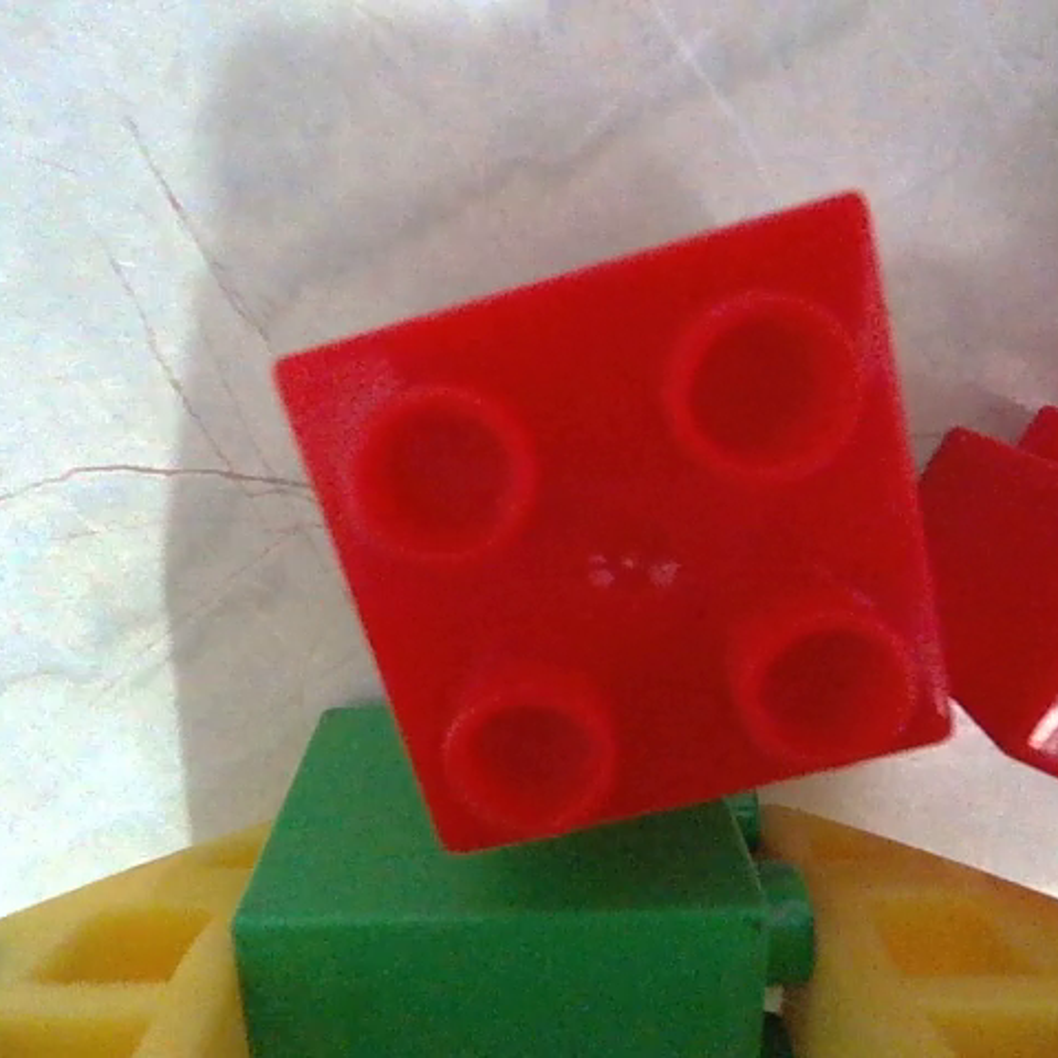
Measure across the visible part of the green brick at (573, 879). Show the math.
Real size ≈ 4.4 cm
Endpoints: (252, 879), (803, 879)
Apparent size = 803 − 252 = 551 px
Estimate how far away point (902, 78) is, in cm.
7.4
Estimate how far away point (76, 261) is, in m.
0.081
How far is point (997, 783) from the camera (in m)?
0.093
